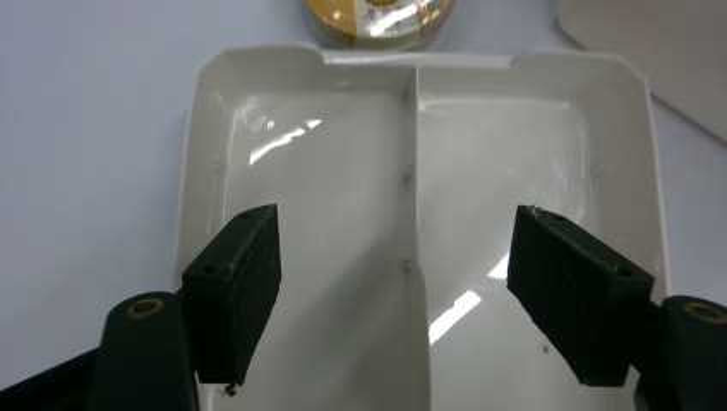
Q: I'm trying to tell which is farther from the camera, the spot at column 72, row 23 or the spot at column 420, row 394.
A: the spot at column 72, row 23
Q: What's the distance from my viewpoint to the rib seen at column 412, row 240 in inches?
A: 6.4 inches
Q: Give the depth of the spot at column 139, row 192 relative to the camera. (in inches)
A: 6.5 inches
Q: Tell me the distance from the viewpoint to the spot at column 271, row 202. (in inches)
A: 6.5 inches
